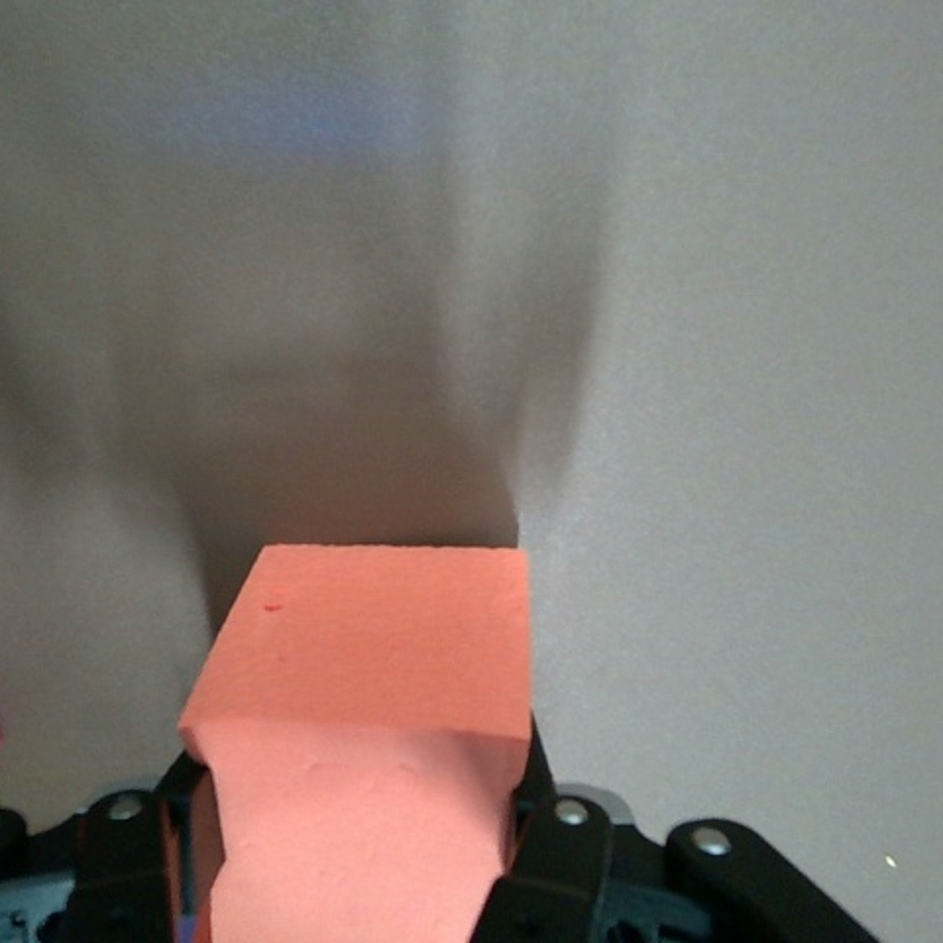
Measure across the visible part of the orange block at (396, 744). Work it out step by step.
Physical size ≈ 5.6 cm
Opposite edges: (187, 744), (527, 744)
Size in pixels = 527 - 187 = 340 px
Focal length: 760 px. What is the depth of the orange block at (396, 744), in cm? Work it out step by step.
Depth = focal length * physical size / size in pixels = 760 * 5.6 / 340 = 12.5 cm
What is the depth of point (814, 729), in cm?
20.3
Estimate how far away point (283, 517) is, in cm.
17.2
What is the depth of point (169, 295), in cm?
15.0
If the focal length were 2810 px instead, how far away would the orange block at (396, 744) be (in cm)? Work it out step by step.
Depth = focal length * physical size / size in pixels = 2810 * 5.6 / 340 = 46.3 cm
